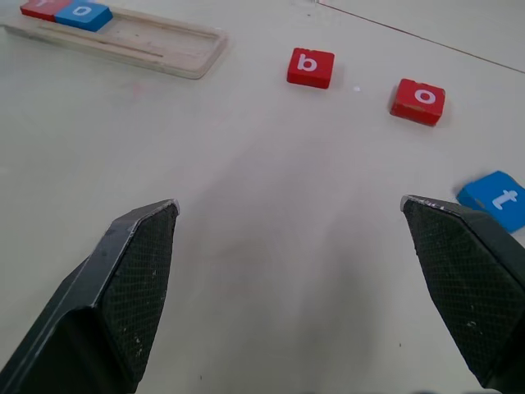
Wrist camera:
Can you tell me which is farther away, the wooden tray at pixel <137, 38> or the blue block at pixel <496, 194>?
wooden tray
